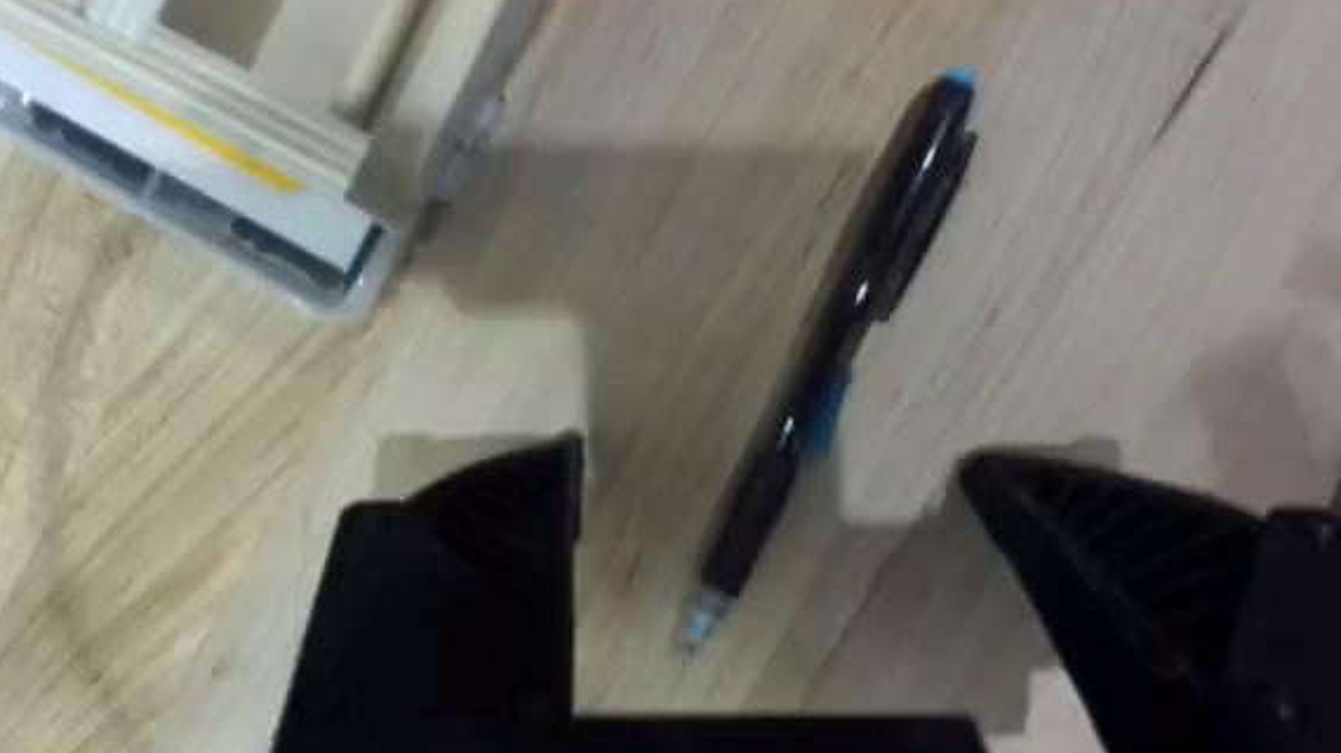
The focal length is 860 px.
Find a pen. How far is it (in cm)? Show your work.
Location: (899, 212)
Edges: (685, 640), (969, 71)
Apparent size = √((969 − 685)² + (640 − 71)²) = 636 px
Actual size ≈ 14.7 cm
Distance from the camera = focal length × actual size ÷ apparent size = 860 × 14.7 ÷ 636 = 19.9 cm
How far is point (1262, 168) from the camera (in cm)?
20.2
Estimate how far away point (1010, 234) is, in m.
0.202
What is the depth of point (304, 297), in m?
0.166
